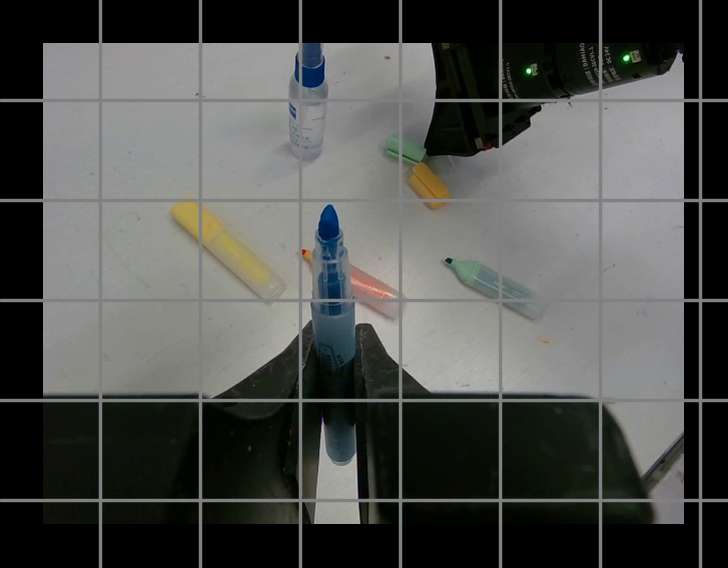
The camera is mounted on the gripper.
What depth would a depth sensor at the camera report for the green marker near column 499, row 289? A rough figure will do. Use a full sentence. The depth of the green marker near column 499, row 289 is 14 in.
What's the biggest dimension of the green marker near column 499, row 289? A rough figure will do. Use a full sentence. In real life, the green marker near column 499, row 289 is about 4 in long.
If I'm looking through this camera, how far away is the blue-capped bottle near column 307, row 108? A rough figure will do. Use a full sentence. The distance from the camera to the blue-capped bottle near column 307, row 108 is 12 in.
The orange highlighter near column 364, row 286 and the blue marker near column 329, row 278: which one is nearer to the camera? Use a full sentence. For the orange highlighter near column 364, row 286 versus the blue marker near column 329, row 278, closer to the camera is the blue marker.
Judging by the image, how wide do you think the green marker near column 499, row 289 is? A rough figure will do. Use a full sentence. Edge to edge, the green marker near column 499, row 289 spans 1 in.
